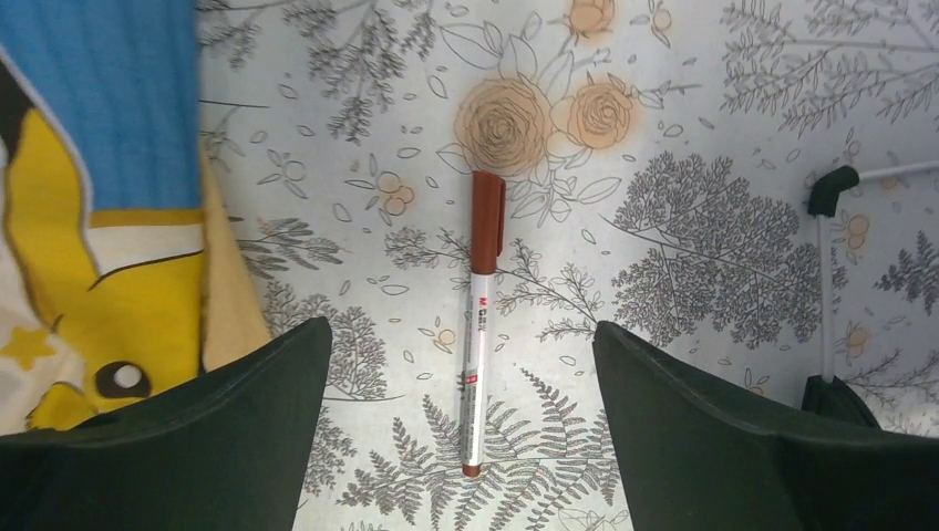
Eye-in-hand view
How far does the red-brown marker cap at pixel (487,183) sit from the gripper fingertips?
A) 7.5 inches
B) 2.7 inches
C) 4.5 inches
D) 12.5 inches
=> B
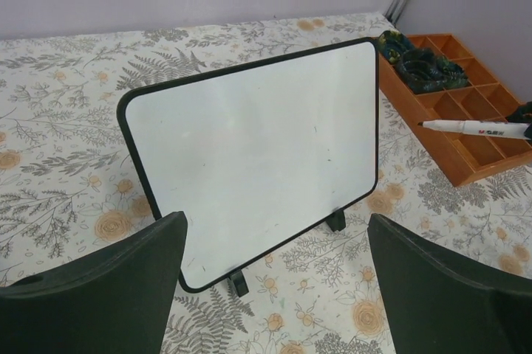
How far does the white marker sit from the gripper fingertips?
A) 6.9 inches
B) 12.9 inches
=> A
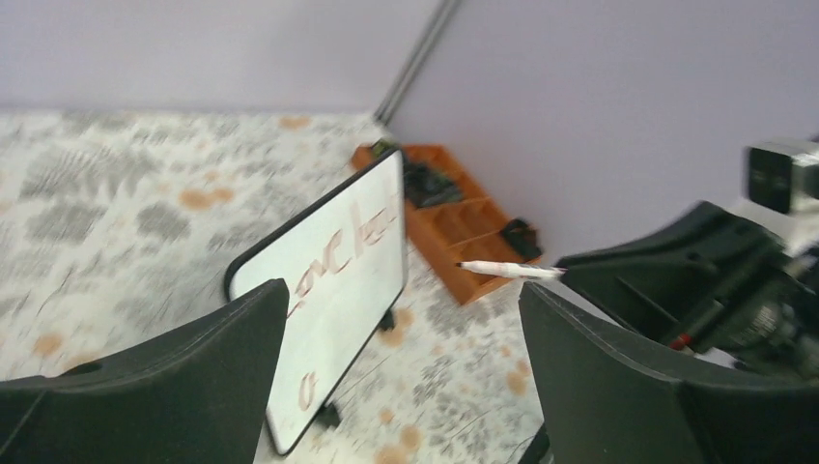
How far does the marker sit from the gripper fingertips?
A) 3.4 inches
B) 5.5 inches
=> B
